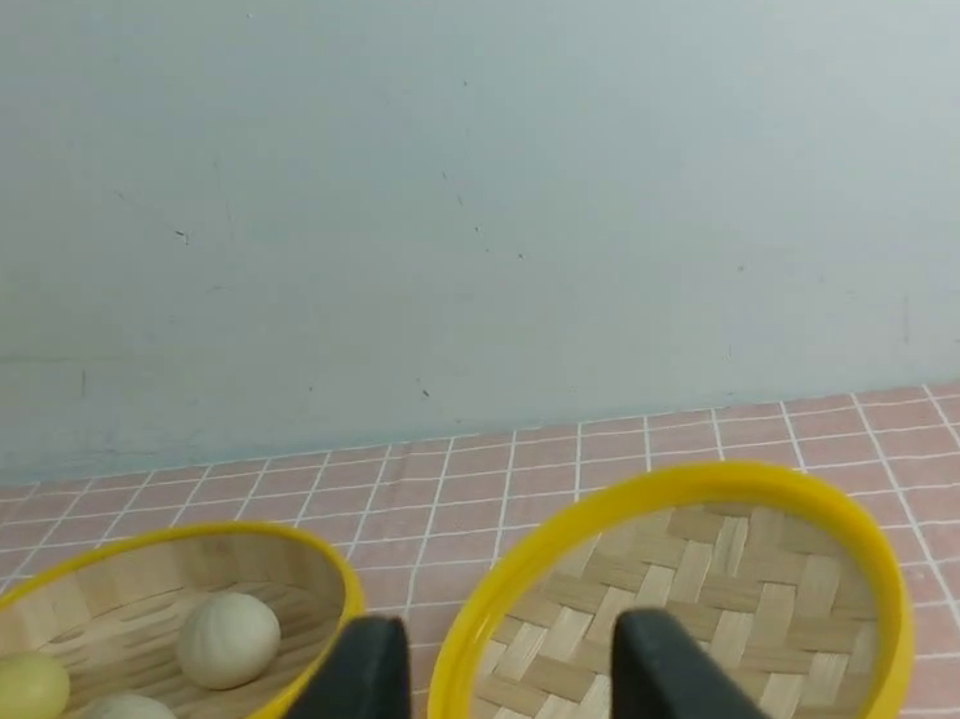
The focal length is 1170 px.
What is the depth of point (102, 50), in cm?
79.2
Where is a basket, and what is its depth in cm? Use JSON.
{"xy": [734, 545], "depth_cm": 57.7}
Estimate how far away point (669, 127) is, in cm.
77.9
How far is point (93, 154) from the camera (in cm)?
82.4
